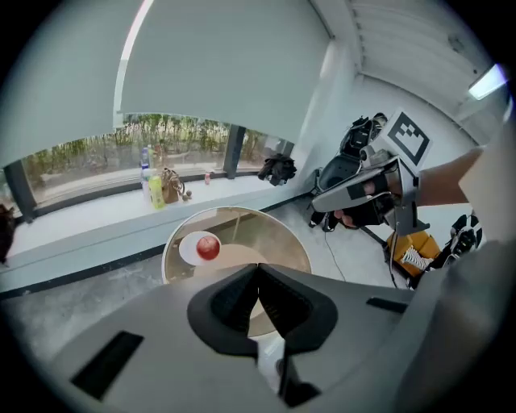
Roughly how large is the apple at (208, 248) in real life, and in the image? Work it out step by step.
Physical size ≈ 8.3 cm
Endpoints: (208, 235), (208, 260)
Size in pixels = 260 - 235 = 25 px
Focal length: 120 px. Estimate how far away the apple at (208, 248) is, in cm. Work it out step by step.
Depth = focal length · physical size / size in pixels = 120 · 8.3 / 25 = 39.8 cm
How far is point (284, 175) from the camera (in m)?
1.414
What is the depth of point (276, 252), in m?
0.671
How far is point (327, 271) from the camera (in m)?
1.045
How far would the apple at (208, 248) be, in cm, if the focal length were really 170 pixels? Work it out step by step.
Depth = focal length · physical size / size in pixels = 170 · 8.3 / 25 = 56.4 cm
